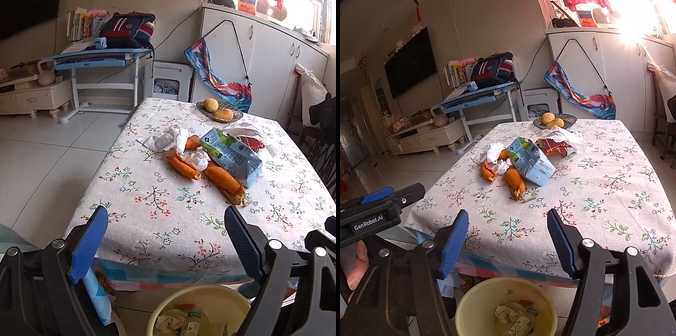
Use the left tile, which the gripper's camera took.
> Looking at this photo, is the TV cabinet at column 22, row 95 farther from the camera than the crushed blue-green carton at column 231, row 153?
Yep
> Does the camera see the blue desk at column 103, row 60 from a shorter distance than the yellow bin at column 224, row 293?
Nope
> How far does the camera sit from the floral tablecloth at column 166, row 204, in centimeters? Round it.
Close to 24 cm.
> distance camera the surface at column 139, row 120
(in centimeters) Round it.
Roughly 43 cm.
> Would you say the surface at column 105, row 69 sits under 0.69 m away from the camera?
Nope
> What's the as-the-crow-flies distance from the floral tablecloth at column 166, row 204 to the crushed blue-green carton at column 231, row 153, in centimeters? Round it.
15 cm
